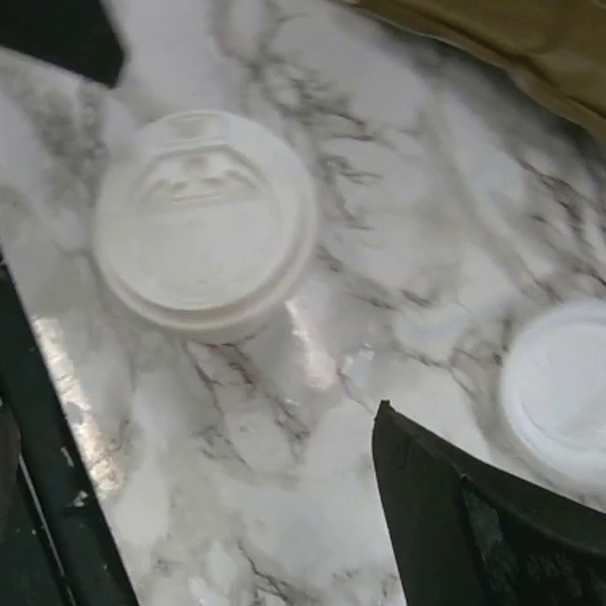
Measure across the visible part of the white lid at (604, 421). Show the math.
Actual size: about 9.2 cm
Edges: (604, 303), (604, 490)
Apparent size = 490 - 303 = 187 px
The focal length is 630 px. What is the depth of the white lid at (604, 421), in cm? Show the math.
Distance = focal length * actual size / apparent size = 630 * 9.2 / 187 = 31.0 cm
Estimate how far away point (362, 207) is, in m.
0.359
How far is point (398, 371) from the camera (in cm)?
34.0
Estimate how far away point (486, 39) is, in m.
0.320
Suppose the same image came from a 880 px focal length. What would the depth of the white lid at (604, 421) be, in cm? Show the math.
Distance = focal length * actual size / apparent size = 880 * 9.2 / 187 = 43.3 cm
